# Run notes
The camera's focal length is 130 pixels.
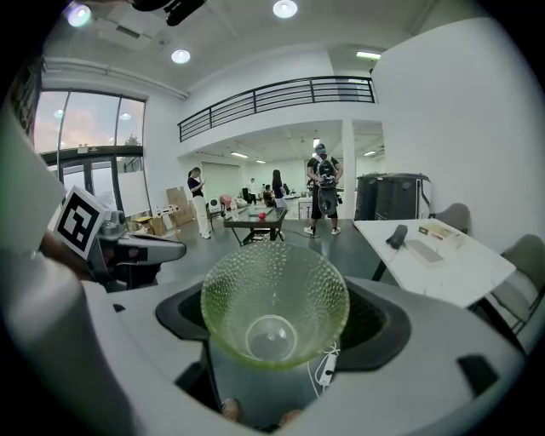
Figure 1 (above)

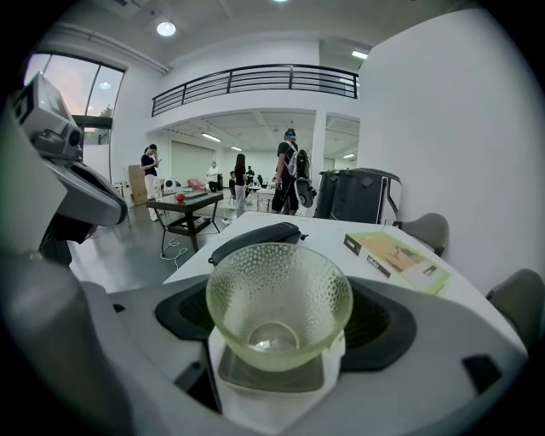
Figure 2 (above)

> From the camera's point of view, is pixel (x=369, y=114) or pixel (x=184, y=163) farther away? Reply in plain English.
Between pixel (x=184, y=163) and pixel (x=369, y=114), the more distant from the lens is pixel (x=184, y=163).
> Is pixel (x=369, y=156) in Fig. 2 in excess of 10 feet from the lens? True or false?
false
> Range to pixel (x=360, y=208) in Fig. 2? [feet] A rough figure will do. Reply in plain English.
The distance from the camera to pixel (x=360, y=208) in Fig. 2 is 4 feet.
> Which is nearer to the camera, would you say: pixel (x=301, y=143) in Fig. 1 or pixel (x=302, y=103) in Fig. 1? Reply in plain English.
Comparing pixel (x=301, y=143) in Fig. 1 and pixel (x=302, y=103) in Fig. 1, the smaller distance from the camera belongs to pixel (x=302, y=103) in Fig. 1.
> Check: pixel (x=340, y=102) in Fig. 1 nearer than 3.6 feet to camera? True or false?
false
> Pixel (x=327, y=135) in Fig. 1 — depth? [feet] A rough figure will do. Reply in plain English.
Along the camera's viewing axis, pixel (x=327, y=135) in Fig. 1 is 13 feet out.
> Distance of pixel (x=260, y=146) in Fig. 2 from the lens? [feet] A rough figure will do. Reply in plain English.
Pixel (x=260, y=146) in Fig. 2 appears at a camera distance of 17 feet.
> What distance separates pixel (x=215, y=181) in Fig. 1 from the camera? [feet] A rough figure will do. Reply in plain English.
Pixel (x=215, y=181) in Fig. 1 has a depth from the camera of 19 feet.
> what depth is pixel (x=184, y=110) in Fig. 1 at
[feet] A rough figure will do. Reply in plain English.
Pixel (x=184, y=110) in Fig. 1 has a depth from the camera of 11 feet.
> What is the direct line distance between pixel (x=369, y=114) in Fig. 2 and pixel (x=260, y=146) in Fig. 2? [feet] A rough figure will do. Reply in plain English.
distance from pixel (x=369, y=114) in Fig. 2 to pixel (x=260, y=146) in Fig. 2 is roughly 14 feet
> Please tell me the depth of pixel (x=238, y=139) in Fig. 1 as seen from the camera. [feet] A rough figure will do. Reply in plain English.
In camera coordinates, pixel (x=238, y=139) in Fig. 1 has a depth of 12 feet.
